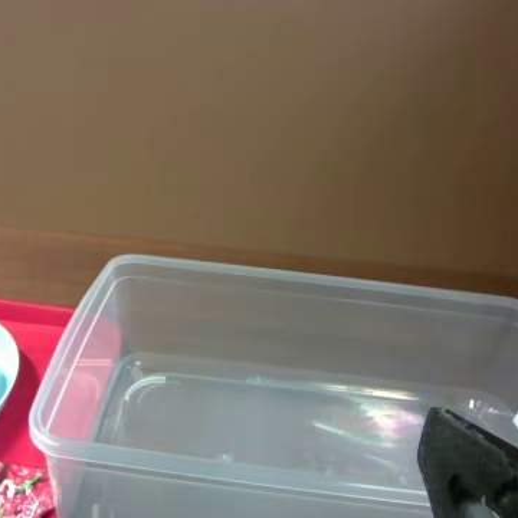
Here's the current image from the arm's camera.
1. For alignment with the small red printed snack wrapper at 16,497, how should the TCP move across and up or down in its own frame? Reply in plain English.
Adjust 102 mm left and 161 mm down.
